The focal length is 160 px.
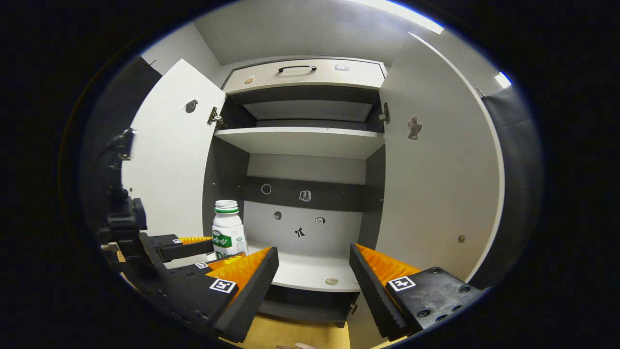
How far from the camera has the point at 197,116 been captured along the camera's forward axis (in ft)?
0.943

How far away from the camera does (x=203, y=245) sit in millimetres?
171

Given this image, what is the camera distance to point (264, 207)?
0.607 m

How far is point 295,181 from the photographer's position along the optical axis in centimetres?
60.6

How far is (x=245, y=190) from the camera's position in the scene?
62.1 cm

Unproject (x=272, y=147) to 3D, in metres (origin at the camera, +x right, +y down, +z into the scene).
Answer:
(-0.135, -0.124, 0.527)

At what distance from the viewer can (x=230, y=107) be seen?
0.422 m

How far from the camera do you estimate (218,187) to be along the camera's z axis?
1.448ft

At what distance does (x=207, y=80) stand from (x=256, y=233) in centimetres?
66.9

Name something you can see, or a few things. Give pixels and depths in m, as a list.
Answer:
- small round coaster (332,280): 0.357 m
- bottom shelf (310,274): 0.394 m

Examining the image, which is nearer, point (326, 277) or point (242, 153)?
point (326, 277)

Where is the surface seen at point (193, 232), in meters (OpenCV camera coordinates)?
(-0.320, 0.167, 0.306)

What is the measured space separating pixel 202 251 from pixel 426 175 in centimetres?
34.2

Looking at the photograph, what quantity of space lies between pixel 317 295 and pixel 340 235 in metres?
0.307

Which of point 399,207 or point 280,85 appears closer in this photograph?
point 399,207

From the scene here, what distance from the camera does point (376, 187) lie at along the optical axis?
0.419 metres

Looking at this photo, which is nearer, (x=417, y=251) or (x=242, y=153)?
(x=417, y=251)

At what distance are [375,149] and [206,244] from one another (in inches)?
19.69
